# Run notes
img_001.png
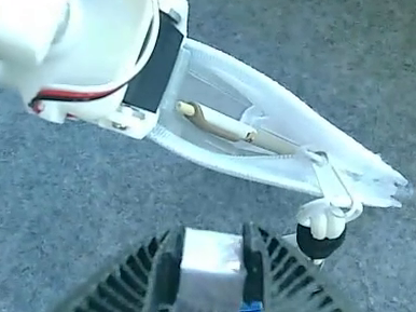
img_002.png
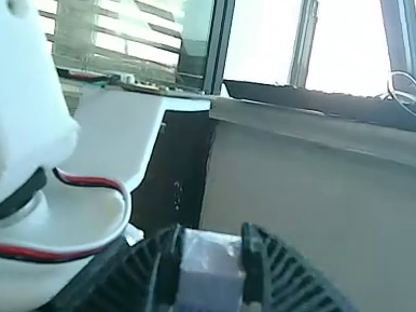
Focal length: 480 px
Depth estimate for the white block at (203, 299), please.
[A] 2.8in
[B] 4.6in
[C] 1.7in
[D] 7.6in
B

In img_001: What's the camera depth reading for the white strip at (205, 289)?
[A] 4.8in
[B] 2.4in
A

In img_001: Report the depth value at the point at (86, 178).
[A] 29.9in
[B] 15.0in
B

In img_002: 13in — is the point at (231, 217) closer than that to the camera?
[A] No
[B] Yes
A

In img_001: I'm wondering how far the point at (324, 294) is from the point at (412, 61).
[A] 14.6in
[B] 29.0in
A

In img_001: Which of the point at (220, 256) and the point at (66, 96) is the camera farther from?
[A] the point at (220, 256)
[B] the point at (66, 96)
B

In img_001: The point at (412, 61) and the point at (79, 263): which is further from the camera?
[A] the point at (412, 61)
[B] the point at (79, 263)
A

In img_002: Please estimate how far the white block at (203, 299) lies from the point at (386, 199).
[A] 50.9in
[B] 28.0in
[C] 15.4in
C

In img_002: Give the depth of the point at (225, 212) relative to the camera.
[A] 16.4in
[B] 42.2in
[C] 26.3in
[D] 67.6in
C

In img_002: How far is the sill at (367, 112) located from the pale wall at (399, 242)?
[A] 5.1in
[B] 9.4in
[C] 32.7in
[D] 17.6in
A

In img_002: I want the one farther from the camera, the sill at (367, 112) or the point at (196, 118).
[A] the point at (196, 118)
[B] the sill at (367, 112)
A

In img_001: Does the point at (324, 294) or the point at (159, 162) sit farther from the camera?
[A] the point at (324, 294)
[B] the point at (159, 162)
B

